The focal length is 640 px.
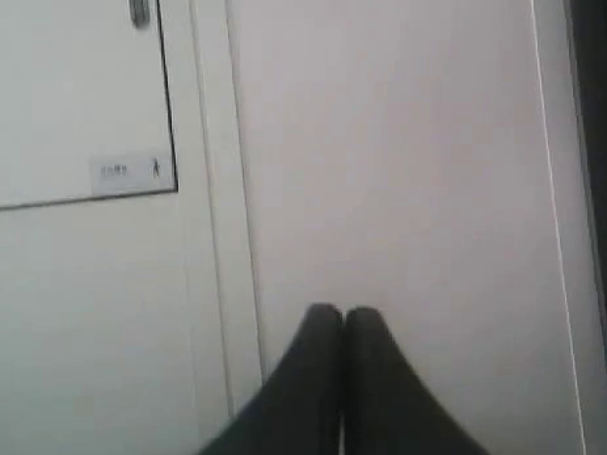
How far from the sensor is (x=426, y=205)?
1082 mm

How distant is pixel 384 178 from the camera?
1102 millimetres

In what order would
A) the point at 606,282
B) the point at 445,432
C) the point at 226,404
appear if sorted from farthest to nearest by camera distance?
the point at 226,404 > the point at 606,282 > the point at 445,432

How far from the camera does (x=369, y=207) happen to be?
1106 millimetres

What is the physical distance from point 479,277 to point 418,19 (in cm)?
45.1

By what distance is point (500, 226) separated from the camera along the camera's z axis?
105.7cm

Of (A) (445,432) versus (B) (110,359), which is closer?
(A) (445,432)

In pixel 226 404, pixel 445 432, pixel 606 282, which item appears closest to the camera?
pixel 445 432

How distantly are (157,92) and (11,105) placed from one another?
25.9cm

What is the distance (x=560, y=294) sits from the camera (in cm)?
103.5

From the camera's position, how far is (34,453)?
1226 millimetres

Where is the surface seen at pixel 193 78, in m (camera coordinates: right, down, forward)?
(-0.192, -0.261, 1.125)

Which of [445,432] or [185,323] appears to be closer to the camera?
[445,432]

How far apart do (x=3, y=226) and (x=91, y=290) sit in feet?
0.65

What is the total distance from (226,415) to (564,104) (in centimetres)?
78.9

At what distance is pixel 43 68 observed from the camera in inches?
45.19

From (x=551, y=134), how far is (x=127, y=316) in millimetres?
805

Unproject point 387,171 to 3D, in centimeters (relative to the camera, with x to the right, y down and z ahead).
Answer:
(14.5, -9.7, 110.2)

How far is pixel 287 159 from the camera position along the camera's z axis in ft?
3.71

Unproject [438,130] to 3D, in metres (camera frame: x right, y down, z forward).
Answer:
(0.231, -0.166, 1.087)

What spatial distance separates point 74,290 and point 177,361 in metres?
0.23

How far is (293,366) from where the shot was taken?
3.47 inches

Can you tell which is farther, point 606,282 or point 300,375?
point 606,282
